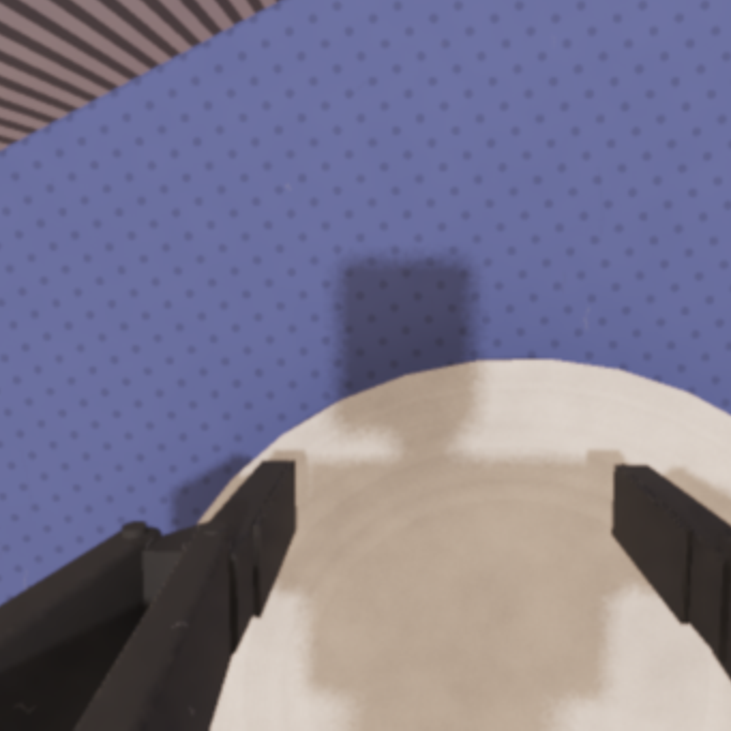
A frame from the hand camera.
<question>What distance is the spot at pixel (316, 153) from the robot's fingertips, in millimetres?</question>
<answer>114 millimetres.</answer>
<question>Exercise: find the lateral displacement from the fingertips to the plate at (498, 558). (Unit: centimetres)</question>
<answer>1.8 centimetres to the right.</answer>
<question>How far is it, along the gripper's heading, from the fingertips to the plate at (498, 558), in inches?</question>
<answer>1.5 inches.</answer>
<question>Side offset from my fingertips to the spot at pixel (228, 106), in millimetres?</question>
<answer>70 millimetres to the left.</answer>
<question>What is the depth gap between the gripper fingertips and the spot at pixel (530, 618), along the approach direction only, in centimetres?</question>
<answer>3.9 centimetres.</answer>
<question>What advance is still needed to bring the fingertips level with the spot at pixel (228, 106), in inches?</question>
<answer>1.6 inches.</answer>
